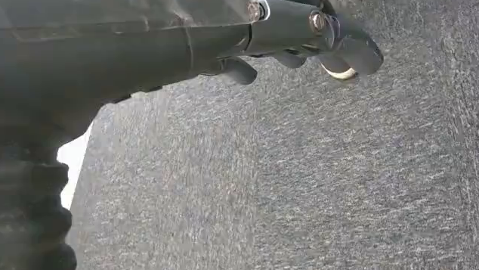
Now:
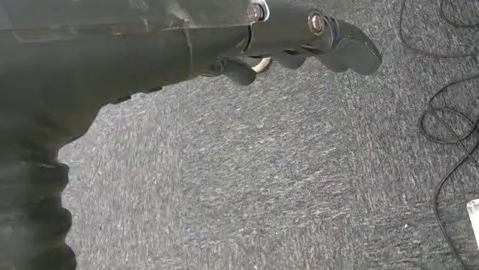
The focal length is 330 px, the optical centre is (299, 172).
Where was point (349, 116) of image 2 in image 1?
[463, 136]
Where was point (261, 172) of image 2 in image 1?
[348, 193]
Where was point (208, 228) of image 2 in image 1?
[284, 250]
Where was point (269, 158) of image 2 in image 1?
[357, 178]
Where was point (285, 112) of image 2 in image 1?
[379, 125]
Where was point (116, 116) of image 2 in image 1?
[192, 120]
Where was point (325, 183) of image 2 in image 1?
[429, 215]
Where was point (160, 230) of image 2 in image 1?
[232, 245]
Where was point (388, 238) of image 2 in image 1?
out of view
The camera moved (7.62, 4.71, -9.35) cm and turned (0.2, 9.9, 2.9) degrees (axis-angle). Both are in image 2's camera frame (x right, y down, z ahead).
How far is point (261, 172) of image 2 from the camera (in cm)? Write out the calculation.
Match in image 1: (348, 193)
Lens distortion: small
Without the rotation = (348, 193) rotated by (-0.2, -9.9, -2.9) degrees = (292, 193)
Shift in x = 292 - 261 = 31 px
Pixels from centre = 292 - 299 = -7 px
Depth = (focal length * move right - pixels from centre * move ahead) / shift = (330 * 7.62 - (-7) * (-9.35)) / 31 = (2514.6 - 65.45) / 31 = 2449.15 / 31 = 79.0 cm
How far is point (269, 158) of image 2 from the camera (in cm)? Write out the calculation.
Match in image 1: (357, 178)
Lens distortion: small
Without the rotation = (357, 178) rotated by (-0.2, -9.9, -2.9) degrees = (300, 178)
Shift in x = 300 - 269 = 31 px
Pixels from centre = 300 - 299 = 1 px
Depth = (focal length * move right - pixels from centre * move ahead) / shift = (330 * 7.62 - 1 * (-9.35)) / 31 = (2514.6 - (-9.35)) / 31 = 2523.95 / 31 = 81.4 cm
